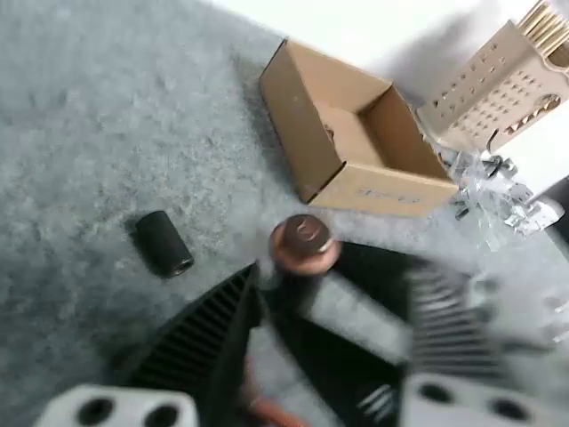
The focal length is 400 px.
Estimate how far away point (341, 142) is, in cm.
39.6
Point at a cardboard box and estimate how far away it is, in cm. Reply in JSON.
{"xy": [292, 116], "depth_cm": 33.0}
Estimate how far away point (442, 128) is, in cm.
59.9
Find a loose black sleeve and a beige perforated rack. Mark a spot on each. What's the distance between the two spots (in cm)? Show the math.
Loose black sleeve: at (164, 241), depth ~ 20.6 cm
Beige perforated rack: at (498, 84), depth ~ 54.5 cm
Difference in the image plane ~ 39.9 cm
Depth difference = 54.5 - 20.6 = 33.9 cm
Total distance = sqrt(difference in the image plane**2 + depth difference**2) = sqrt(39.9**2 + 33.9**2) = 52.4 cm
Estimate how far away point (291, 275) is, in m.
0.11
